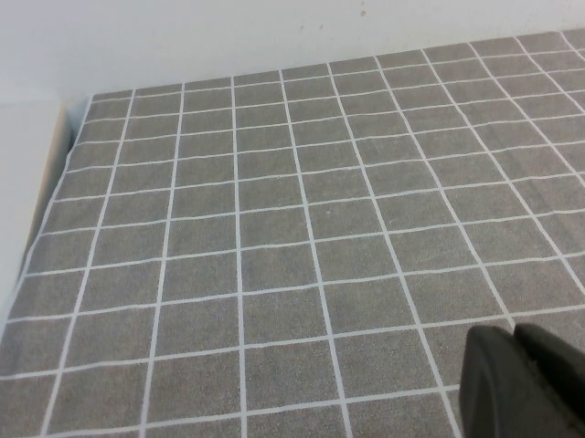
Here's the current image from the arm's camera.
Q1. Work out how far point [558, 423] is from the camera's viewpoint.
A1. Around 3 inches.

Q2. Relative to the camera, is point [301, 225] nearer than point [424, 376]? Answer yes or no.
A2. No

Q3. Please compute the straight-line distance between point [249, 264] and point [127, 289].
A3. 3 inches or so.

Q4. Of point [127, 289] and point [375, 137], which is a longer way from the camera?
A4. Point [375, 137], by depth.

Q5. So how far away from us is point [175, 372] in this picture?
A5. 12 inches from the camera.

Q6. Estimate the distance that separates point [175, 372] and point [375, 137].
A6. approx 11 inches

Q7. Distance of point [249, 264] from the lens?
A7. About 14 inches from the camera.

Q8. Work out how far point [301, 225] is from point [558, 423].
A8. Estimated: 12 inches.

